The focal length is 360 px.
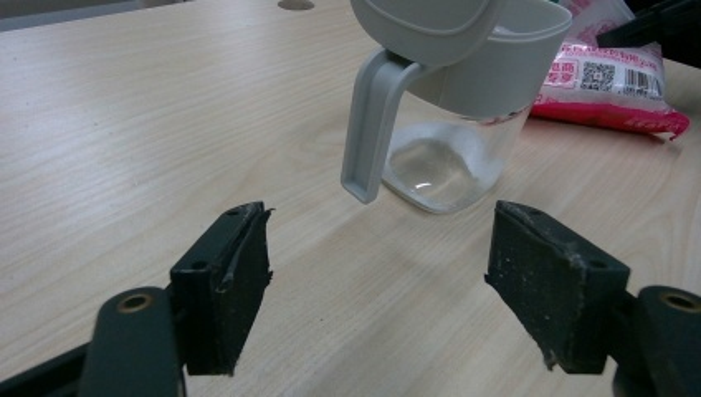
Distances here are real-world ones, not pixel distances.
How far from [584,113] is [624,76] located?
0.040 metres

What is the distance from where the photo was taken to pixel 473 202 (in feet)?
0.708

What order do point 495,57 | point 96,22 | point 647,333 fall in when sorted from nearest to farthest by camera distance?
1. point 647,333
2. point 495,57
3. point 96,22

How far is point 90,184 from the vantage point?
0.203m

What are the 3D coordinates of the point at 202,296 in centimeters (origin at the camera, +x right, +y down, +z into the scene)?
(-2.6, 1.8, 6.4)

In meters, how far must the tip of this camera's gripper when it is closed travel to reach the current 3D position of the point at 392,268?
0.070

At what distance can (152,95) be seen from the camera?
0.279 m

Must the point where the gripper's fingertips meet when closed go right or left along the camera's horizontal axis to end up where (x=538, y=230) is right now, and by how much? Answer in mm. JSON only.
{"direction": "right", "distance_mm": 32}

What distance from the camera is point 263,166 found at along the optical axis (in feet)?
0.743

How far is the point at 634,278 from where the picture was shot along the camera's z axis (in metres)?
0.185

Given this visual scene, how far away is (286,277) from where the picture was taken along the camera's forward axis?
0.168m

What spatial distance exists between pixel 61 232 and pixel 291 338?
130mm

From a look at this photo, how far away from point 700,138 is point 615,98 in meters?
0.095

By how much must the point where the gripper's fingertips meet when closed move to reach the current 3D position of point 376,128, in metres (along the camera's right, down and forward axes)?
(0.001, -0.037, 0.043)

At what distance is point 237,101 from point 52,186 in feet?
0.439

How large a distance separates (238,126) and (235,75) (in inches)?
3.37

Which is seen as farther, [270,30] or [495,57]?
[270,30]

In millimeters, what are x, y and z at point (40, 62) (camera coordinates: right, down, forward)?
(-266, -117, 306)

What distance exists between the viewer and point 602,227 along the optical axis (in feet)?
0.693

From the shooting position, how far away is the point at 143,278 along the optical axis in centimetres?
16.2

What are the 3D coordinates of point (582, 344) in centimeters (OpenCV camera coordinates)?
(4.5, 2.9, 6.9)

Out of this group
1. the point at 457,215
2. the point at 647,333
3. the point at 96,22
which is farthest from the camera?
the point at 96,22

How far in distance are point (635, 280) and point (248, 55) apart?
349mm

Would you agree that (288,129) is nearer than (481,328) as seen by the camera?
No

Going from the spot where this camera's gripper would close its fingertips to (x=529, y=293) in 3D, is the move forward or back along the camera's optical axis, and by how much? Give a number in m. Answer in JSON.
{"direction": "back", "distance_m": 0.031}

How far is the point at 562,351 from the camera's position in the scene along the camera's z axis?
2.79 inches
